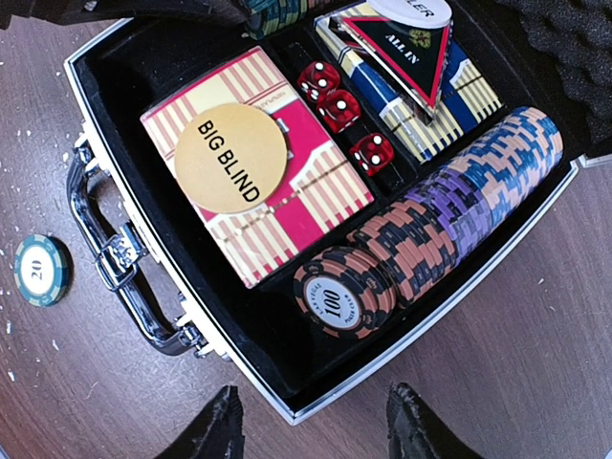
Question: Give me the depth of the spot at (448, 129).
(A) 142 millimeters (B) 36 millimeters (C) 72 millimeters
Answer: (A) 142 millimeters

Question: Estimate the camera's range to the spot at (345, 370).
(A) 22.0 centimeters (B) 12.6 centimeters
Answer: (B) 12.6 centimeters

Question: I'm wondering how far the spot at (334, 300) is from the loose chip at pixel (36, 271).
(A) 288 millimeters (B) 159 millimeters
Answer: (B) 159 millimeters

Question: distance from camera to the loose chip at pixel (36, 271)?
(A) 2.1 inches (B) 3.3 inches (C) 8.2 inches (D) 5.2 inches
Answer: (D) 5.2 inches

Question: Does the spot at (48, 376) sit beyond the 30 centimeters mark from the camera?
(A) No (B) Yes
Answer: (A) No

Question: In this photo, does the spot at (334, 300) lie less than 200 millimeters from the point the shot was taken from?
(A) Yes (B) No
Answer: (A) Yes

